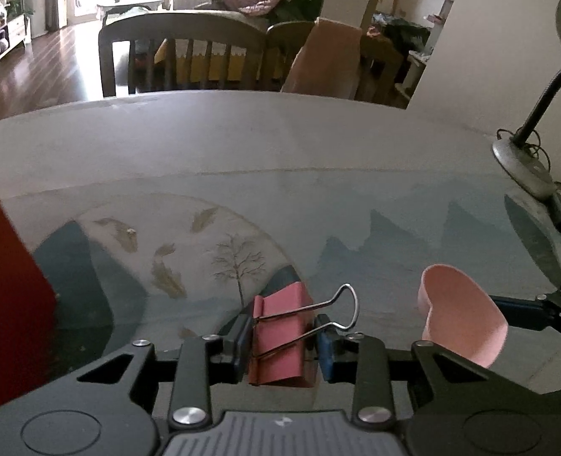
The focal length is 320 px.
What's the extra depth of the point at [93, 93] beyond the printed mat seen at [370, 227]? Roughly 152.1 centimetres
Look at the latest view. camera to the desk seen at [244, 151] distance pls Roughly 33.5 centimetres
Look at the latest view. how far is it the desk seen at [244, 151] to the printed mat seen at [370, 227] Roughly 15.5 centimetres
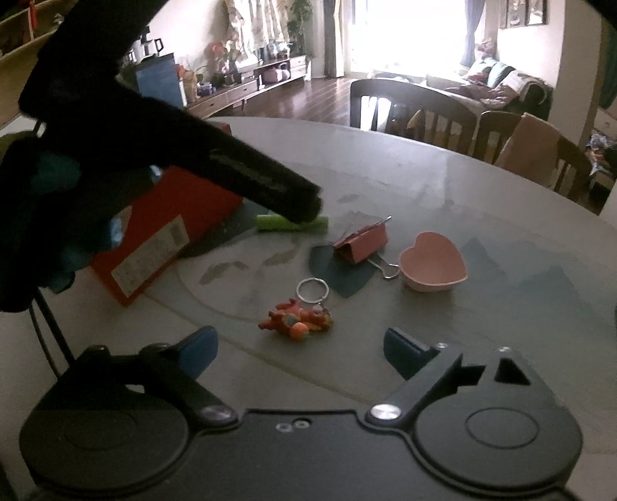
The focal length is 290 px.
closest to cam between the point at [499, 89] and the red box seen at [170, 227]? The red box seen at [170, 227]
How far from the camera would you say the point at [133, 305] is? Roughly 26.3 centimetres
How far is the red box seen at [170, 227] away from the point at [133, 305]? Roughly 9.2 centimetres
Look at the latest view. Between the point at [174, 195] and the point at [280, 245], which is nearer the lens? The point at [174, 195]
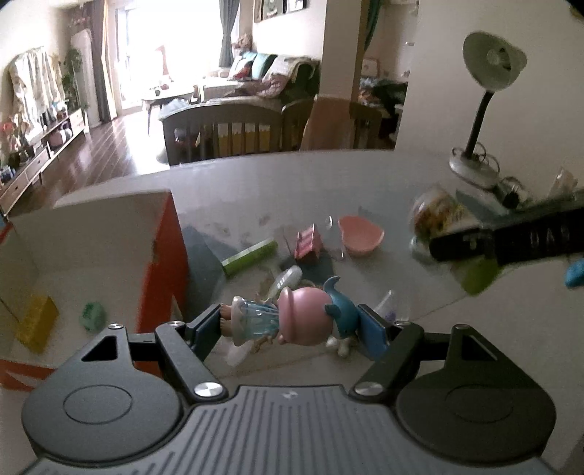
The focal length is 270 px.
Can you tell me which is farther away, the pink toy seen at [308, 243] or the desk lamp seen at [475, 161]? The desk lamp
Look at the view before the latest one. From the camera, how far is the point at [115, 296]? Roughly 24.5 centimetres
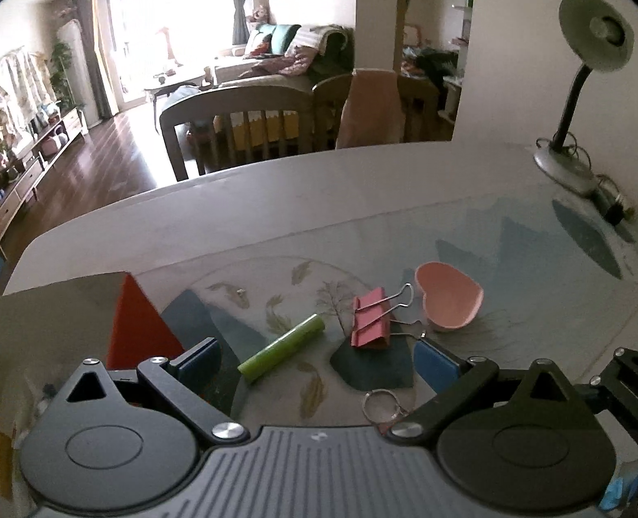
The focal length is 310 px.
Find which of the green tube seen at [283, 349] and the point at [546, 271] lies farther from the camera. The point at [546, 271]
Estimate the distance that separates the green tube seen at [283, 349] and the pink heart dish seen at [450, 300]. Roughly 15.8 centimetres
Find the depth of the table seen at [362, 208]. Roughly 38.6 centimetres
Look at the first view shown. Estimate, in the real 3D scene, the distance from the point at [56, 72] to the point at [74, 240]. Roughly 288.8 centimetres
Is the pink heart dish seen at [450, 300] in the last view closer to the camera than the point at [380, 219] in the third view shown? Yes
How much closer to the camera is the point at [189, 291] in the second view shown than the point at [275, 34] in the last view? 219.7 centimetres
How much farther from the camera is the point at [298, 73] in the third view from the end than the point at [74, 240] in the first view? 335.0 centimetres
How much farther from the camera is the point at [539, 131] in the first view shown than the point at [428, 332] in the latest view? 36.6 centimetres
